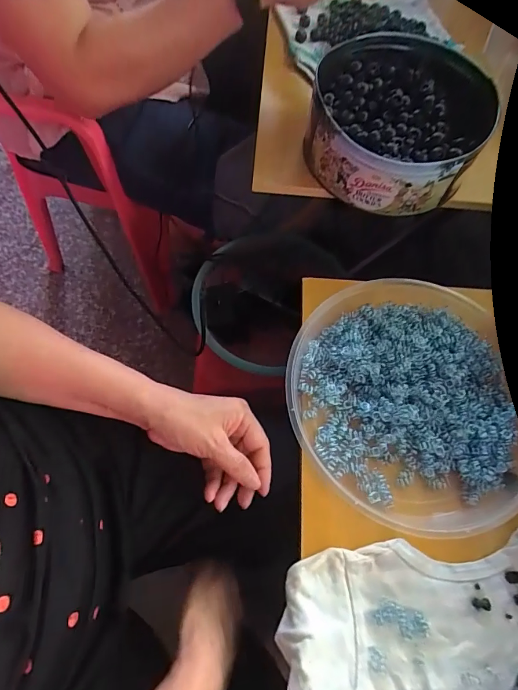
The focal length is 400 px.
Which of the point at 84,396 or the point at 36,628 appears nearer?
the point at 36,628

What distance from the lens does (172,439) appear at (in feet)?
1.184

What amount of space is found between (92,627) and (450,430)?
1.143ft

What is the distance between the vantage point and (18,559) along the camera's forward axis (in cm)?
28.2

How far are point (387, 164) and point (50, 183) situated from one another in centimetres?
64.0

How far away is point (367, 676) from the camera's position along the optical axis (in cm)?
29.9

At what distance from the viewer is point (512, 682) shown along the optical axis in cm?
30.4

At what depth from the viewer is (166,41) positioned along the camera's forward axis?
46.7 centimetres

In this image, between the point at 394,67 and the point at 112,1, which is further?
the point at 112,1

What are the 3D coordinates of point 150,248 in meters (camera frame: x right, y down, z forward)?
(-0.210, -0.188, 0.783)

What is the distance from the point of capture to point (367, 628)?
1.029ft

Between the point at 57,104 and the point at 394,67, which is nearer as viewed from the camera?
the point at 394,67

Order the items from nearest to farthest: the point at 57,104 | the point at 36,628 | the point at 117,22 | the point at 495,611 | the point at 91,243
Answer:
the point at 36,628 → the point at 495,611 → the point at 117,22 → the point at 57,104 → the point at 91,243

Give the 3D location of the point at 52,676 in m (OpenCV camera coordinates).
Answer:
(-0.152, 0.245, 0.298)

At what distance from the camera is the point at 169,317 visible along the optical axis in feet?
2.989

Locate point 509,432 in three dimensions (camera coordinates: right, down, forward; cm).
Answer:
(22.5, 7.9, 36.3)

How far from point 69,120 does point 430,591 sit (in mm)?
700

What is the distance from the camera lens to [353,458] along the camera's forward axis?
0.362 metres

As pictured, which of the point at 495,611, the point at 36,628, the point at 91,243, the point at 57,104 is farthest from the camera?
the point at 91,243

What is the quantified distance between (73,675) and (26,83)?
67.6cm

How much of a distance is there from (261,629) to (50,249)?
36.50 inches

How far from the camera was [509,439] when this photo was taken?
1.182ft

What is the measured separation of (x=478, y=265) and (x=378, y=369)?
492mm
